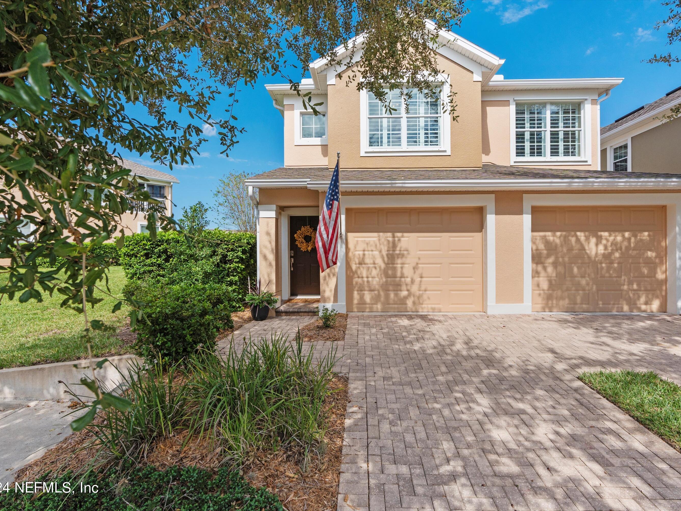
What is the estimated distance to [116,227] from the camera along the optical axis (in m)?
1.47

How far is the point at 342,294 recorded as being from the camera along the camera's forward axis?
8.72 metres

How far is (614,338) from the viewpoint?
653 cm

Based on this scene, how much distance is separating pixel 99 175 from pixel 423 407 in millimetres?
3784

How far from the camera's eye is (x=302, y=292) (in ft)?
36.0

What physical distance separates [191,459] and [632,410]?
455cm

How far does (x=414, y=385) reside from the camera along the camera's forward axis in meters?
4.56

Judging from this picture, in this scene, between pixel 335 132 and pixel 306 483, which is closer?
pixel 306 483

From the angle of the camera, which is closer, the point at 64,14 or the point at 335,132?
the point at 64,14

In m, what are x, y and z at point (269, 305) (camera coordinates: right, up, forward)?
(-1.78, -1.26, 8.70)

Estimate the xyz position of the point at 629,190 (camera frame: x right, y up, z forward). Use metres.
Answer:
(7.01, 1.56, 8.13)

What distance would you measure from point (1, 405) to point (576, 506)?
624 centimetres

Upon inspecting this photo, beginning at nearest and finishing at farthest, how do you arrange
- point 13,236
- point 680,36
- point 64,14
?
point 13,236
point 64,14
point 680,36

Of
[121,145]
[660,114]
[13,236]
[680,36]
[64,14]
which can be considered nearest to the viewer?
[13,236]

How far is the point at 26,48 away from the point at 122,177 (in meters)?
1.22

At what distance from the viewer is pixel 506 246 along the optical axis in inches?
333

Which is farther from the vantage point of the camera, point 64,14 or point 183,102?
point 183,102

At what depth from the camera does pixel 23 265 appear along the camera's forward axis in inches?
56.3

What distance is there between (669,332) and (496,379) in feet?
16.4

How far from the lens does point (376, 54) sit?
17.8 feet

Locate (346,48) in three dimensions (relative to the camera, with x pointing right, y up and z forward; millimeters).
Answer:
(110, 3394, 5640)

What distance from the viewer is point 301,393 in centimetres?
354

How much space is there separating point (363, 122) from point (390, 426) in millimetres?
8102
